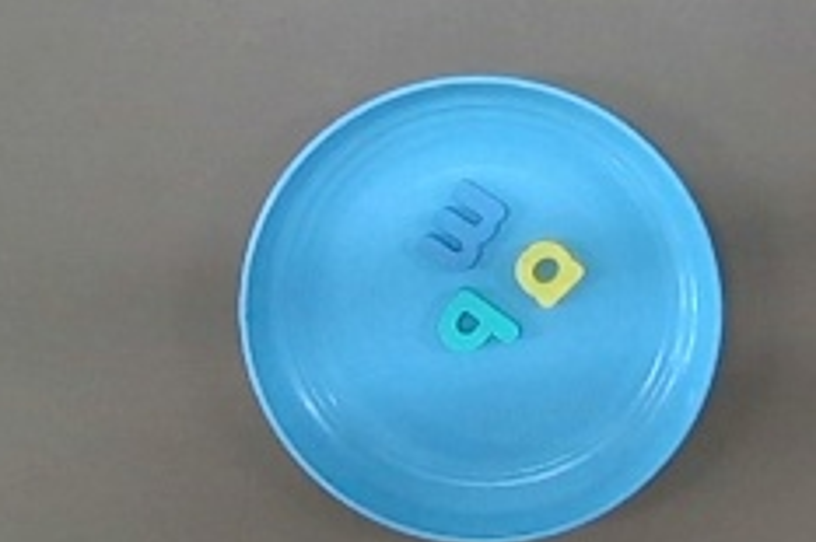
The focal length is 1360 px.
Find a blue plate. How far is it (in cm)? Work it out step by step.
Position in the image: (478, 382)
Opposite edges: (243, 311), (719, 311)
Size in the image = 719 - 243 = 476 px
Actual size ~ 19.6 cm
Distance = focal length * actual size / size in the image = 1360 * 19.6 / 476 = 56.0 cm
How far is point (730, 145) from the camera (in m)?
0.571
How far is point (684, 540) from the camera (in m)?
0.591
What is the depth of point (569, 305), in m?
0.573
